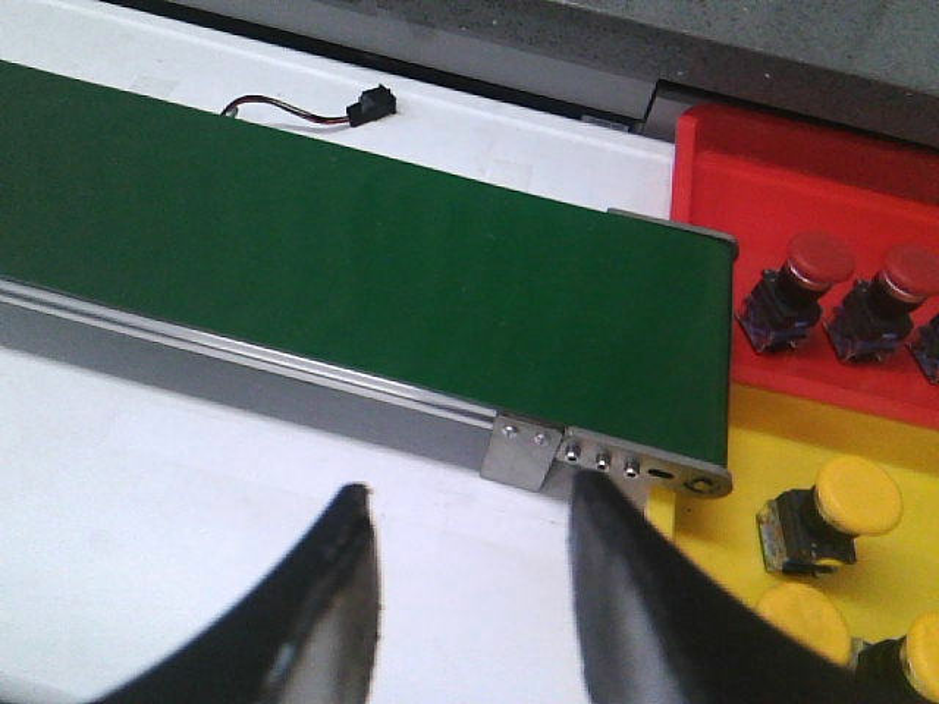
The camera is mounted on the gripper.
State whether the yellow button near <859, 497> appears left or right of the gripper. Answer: Right.
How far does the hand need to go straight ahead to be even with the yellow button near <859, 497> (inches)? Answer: 7.1 inches.
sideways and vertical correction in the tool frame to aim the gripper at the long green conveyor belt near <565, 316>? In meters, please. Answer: 0.052 meters right and 0.052 meters down.
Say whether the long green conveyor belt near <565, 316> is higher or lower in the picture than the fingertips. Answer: Higher.
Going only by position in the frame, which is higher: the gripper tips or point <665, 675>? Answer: The gripper tips.
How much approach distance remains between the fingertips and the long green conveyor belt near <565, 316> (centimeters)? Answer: 26.0 centimeters.
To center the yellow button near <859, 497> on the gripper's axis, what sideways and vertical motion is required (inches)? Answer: 6.9 inches right and 4.4 inches down.
